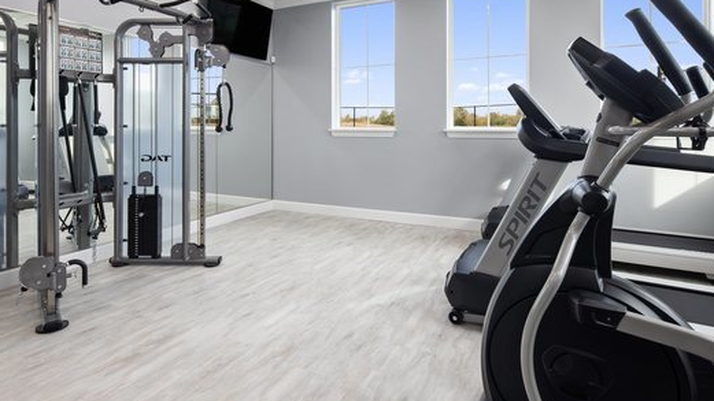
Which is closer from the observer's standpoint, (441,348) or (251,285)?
(441,348)

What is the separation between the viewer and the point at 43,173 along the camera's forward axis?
263 cm

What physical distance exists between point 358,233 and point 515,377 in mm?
3822

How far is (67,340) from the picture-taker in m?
2.40

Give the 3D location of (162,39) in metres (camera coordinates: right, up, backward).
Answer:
(-1.54, 1.28, -3.80)

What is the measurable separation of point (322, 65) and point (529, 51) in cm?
250

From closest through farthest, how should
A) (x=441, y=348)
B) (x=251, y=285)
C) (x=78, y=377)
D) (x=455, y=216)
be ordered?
(x=78, y=377) → (x=441, y=348) → (x=251, y=285) → (x=455, y=216)

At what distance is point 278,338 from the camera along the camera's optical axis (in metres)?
2.52

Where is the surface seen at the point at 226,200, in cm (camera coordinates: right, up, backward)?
(-156, 0, -577)

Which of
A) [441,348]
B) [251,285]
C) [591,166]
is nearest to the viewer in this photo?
[591,166]

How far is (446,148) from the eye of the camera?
5690 millimetres

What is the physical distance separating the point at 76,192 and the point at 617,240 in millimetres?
4339

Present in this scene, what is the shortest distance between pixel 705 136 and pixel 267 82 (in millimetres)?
5893

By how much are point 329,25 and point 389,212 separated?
2.51m

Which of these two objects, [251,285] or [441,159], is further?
[441,159]

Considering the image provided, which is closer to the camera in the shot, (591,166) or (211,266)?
(591,166)

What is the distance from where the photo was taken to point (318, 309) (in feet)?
9.73

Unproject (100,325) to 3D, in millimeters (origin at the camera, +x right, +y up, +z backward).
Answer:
(-1418, -690, -2613)

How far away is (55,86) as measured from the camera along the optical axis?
262 cm

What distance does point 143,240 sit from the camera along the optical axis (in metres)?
3.87

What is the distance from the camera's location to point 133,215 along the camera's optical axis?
12.6ft

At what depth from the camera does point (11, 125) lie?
327 centimetres

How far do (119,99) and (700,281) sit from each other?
15.1 feet
